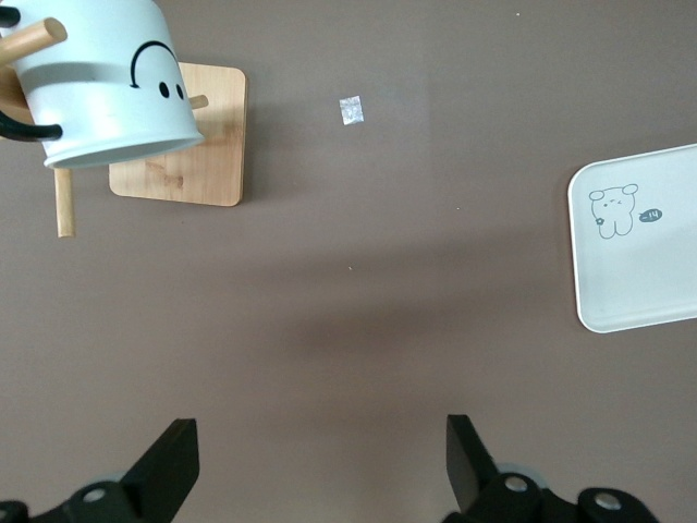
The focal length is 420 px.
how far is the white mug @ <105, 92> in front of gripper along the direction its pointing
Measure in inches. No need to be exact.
3 inches along the approach axis.
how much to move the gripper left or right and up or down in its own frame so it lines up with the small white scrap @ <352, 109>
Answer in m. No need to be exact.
It's 0.01 meters to the right and 0.22 meters up.
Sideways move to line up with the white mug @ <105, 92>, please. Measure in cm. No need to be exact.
Close to 12 centimeters to the left.
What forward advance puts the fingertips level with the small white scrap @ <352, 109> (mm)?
356 millimeters forward.
